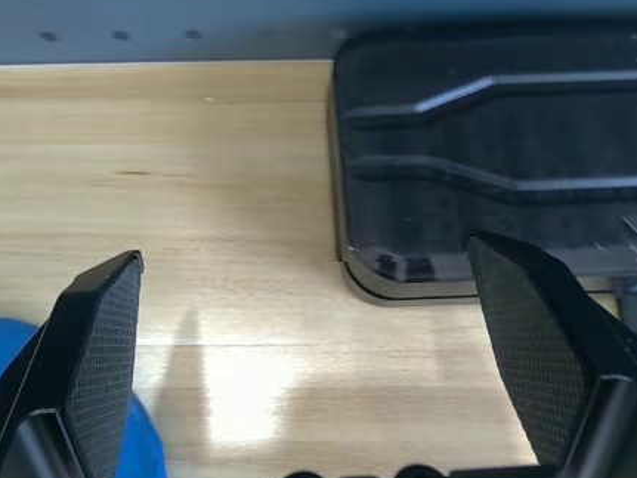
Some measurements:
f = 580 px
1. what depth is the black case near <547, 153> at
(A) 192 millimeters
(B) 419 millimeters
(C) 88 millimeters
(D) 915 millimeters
(A)
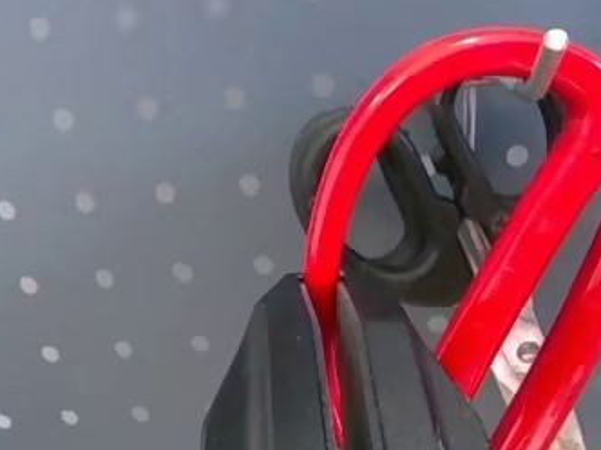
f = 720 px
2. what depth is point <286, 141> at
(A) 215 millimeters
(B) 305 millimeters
(A)
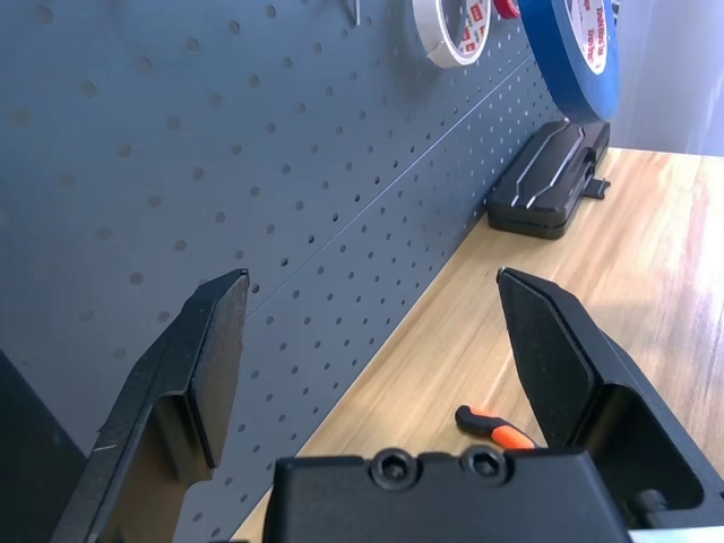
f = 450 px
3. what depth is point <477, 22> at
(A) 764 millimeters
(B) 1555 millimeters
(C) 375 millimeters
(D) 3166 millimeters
(C)
